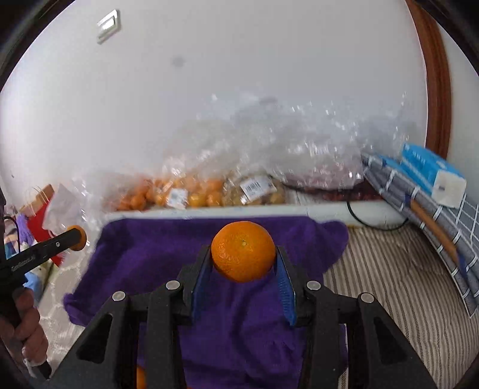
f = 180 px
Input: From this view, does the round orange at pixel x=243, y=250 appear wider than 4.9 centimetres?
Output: no
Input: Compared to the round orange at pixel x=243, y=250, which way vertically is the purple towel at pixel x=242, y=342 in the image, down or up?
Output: down
